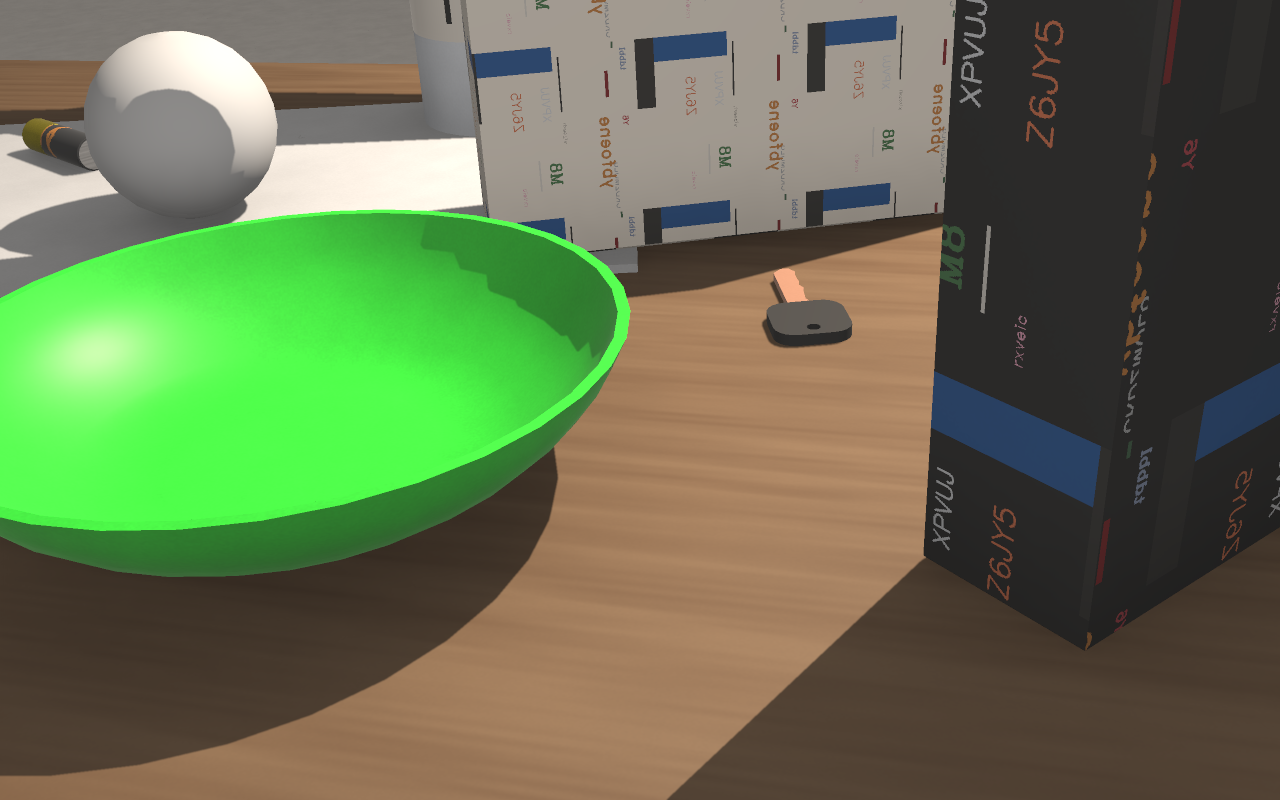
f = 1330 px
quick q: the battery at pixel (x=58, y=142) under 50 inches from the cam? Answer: yep
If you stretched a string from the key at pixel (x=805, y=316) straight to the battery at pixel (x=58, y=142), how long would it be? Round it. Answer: 14 inches
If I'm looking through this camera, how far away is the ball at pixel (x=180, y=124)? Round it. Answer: 18 inches
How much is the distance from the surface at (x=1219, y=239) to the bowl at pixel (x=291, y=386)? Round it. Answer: 9 inches
